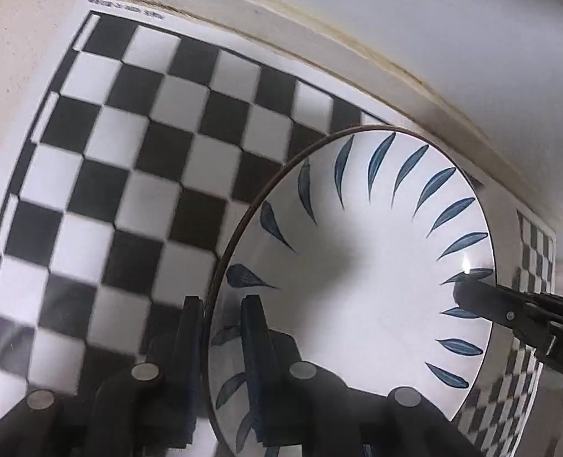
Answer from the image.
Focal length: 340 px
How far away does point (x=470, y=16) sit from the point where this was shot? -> about 249 mm
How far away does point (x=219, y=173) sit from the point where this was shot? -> about 282 mm
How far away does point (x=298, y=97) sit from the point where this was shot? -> about 327 mm
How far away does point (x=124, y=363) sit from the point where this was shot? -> about 230 mm
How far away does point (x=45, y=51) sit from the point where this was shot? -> about 222 mm
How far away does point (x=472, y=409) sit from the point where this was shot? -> about 429 mm
